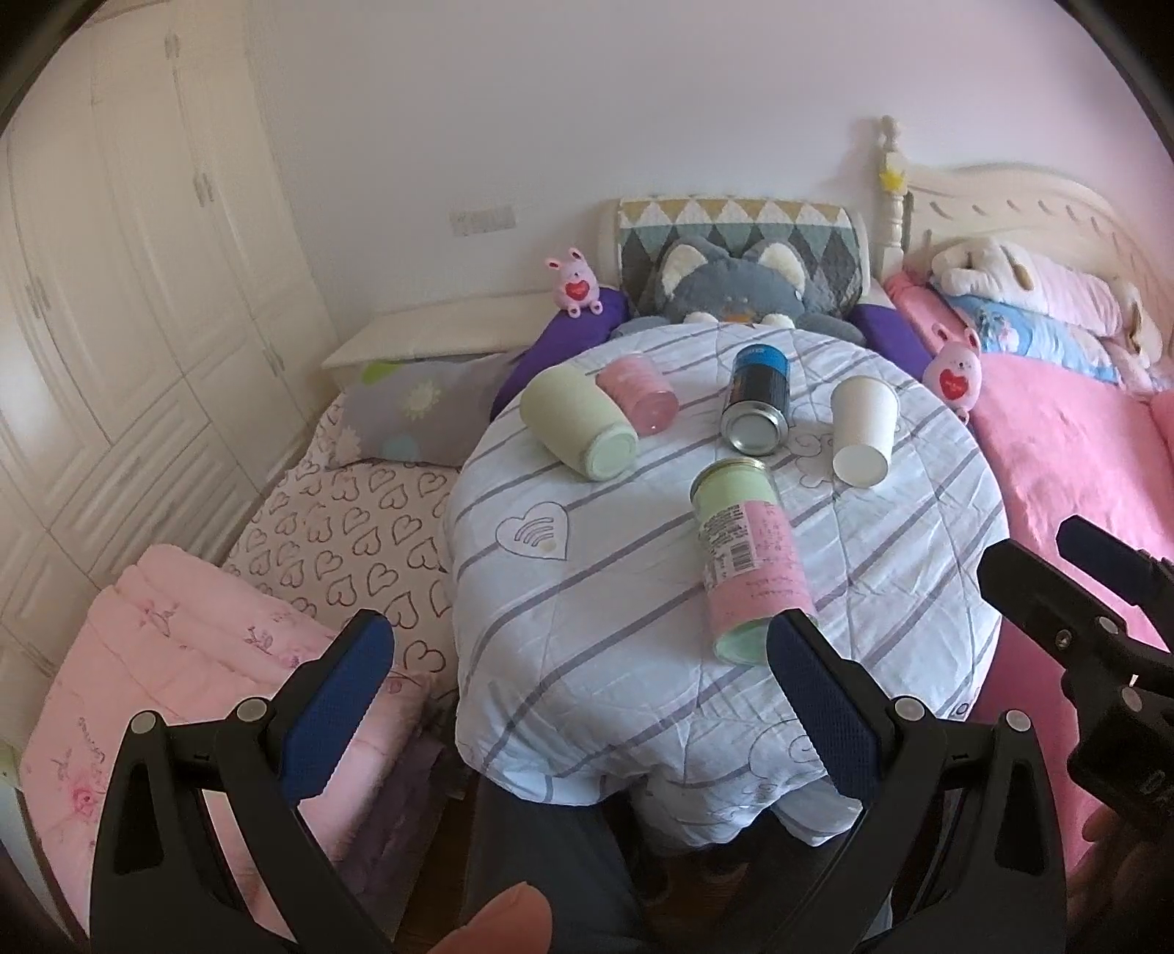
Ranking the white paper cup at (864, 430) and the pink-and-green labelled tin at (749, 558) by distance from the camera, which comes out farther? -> the white paper cup
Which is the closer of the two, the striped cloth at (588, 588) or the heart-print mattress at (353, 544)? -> the striped cloth
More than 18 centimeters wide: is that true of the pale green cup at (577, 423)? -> no
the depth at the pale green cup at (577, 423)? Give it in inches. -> 15.3 inches
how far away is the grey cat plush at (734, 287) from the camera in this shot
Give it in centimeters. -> 94.6 centimeters
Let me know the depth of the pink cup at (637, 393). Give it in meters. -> 0.421 meters
